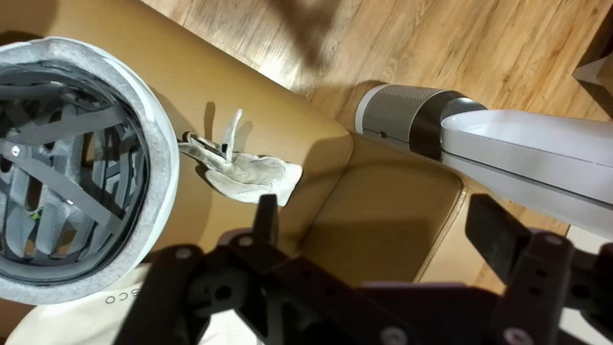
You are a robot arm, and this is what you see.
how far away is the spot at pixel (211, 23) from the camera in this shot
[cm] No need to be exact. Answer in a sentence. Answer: By my estimate, the spot at pixel (211, 23) is 92 cm from the camera.
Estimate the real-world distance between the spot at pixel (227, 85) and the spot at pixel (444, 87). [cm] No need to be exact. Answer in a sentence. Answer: Going straight from the spot at pixel (227, 85) to the spot at pixel (444, 87) covers 95 cm.
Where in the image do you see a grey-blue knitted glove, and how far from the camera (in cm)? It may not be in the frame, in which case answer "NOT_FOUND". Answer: NOT_FOUND
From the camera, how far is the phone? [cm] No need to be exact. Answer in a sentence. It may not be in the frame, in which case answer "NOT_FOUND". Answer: NOT_FOUND
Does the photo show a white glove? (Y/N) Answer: Y.
